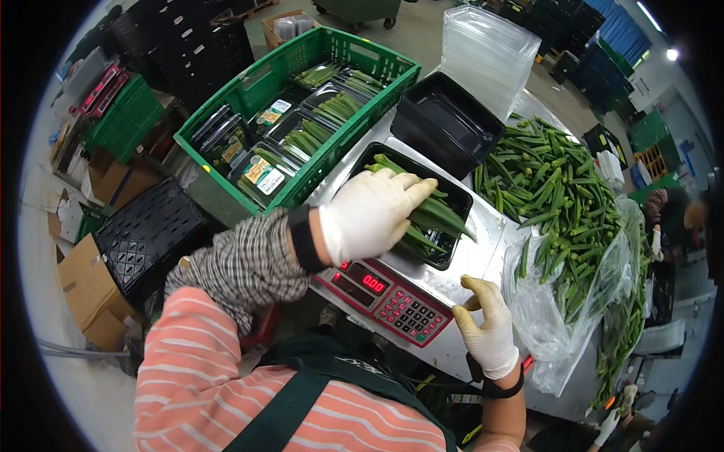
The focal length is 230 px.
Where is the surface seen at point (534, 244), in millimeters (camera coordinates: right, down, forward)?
(459, 48, 527)

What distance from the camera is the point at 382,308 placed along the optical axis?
404 mm

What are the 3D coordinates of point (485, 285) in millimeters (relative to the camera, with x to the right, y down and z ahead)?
(145, 72, 259)

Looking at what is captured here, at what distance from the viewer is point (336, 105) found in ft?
1.90

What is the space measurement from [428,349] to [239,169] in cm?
61.9

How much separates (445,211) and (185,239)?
111.8 centimetres

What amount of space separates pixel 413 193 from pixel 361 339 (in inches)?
44.13

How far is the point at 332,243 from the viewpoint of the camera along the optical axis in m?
0.20

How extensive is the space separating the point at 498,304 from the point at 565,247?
49.6cm

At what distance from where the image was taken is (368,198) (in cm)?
21.4

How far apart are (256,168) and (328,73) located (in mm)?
405

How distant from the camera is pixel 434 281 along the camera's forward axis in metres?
0.37

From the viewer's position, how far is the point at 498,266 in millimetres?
504

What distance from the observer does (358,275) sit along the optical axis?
40.4 cm

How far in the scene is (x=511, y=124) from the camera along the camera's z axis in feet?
2.08

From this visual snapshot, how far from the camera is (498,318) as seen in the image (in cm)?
22.6

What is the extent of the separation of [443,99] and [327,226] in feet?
1.41

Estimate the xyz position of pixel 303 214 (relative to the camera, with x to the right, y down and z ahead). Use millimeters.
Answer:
(-61, -12, 204)
